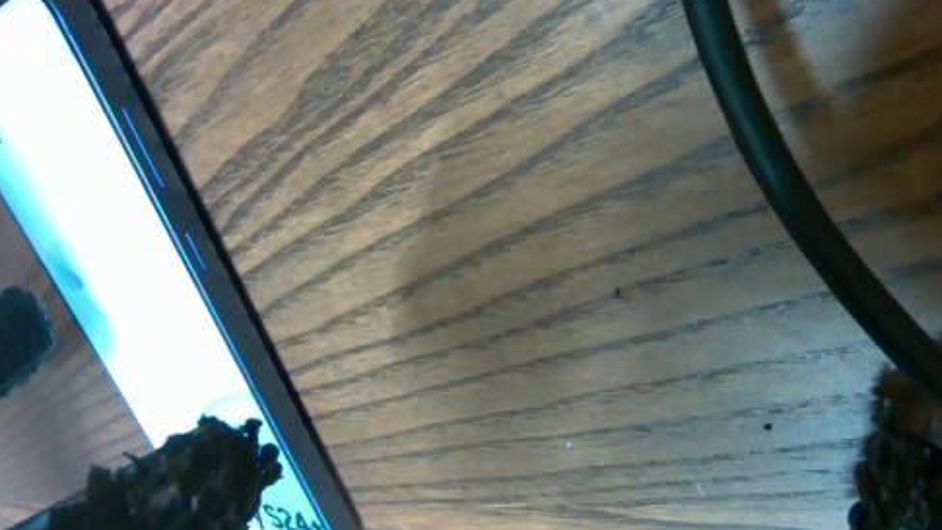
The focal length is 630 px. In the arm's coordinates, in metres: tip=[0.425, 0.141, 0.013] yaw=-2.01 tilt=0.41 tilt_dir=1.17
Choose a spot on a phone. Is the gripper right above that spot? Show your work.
Phone: at (57, 129)
Going straight down, the gripper lands at: (617, 369)
Error right in the picture ≈ -0.135 m
Error up in the picture ≈ 0.031 m
Picture right, in the arm's axes = (cos(yaw), sin(yaw)) = (cos(-2.01), sin(-2.01)) = (-0.425, -0.905)
Picture up, in the arm's axes = (-sin(yaw), cos(yaw)) = (0.905, -0.425)
Move = error right × picture right + error up × picture up = -0.135 × (-0.425, -0.905) + 0.031 × (0.905, -0.425) = (0.085, 0.109) m
Goal = tip + move = (0.425, 0.141) + (0.085, 0.109) = (0.510, 0.250) m
Distance to move = √(0.085² + 0.109²) = 0.138 m
Lined up (within 0.02 m)? 0.138 ≥ 0.02, so no
